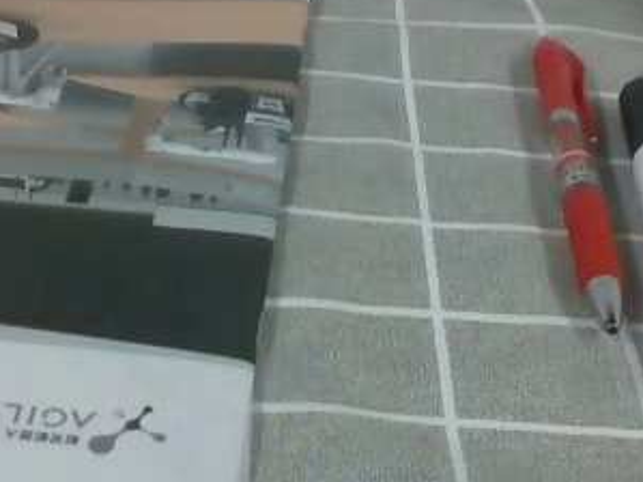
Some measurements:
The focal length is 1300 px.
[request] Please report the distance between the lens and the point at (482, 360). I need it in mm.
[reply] 319 millimeters.
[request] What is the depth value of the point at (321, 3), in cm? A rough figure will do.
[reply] About 46 centimeters.
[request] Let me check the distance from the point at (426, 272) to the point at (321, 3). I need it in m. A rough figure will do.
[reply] roughly 0.15 meters
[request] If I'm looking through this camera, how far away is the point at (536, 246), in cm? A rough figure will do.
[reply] The depth is 36 centimeters.
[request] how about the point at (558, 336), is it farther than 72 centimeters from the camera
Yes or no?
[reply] No
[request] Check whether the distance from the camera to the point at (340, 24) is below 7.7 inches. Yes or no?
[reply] No
